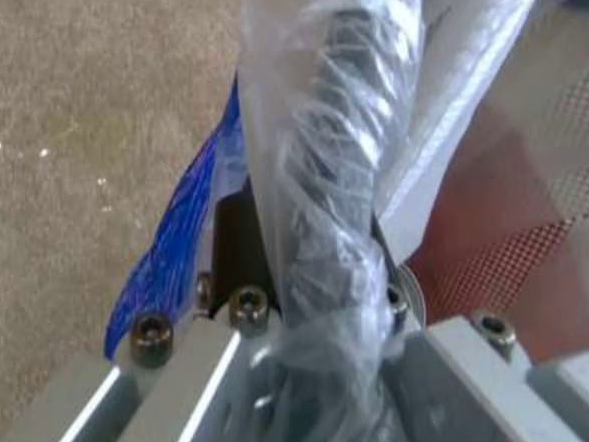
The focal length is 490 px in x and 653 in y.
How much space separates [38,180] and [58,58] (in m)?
0.114

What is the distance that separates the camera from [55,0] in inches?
19.49

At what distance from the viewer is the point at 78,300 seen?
1.283 feet

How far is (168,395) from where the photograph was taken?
77mm

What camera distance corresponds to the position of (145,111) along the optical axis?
49.4 cm

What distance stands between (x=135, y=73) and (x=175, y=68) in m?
0.047

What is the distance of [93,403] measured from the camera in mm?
78

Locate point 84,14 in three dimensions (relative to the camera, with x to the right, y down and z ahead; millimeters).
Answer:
(-230, -170, 506)

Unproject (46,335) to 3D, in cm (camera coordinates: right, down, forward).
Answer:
(-19.6, 6.8, 37.0)

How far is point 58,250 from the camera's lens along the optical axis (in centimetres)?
39.9

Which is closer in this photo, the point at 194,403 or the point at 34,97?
the point at 194,403

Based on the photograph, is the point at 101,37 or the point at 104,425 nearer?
the point at 104,425

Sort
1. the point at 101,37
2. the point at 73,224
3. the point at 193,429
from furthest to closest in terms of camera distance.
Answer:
the point at 101,37 > the point at 73,224 > the point at 193,429

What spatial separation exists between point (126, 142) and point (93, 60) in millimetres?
83

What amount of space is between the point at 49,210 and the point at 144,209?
0.276ft

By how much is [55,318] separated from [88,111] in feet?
0.540

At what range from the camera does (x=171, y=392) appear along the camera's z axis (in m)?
0.077

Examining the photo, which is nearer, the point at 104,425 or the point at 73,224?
the point at 104,425

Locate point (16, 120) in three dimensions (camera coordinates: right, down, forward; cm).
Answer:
(-25.8, -6.9, 42.4)

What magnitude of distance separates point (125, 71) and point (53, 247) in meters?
0.174

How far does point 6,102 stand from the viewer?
1.398ft

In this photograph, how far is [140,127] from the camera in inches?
19.03

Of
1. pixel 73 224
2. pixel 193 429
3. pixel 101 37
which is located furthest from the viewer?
pixel 101 37
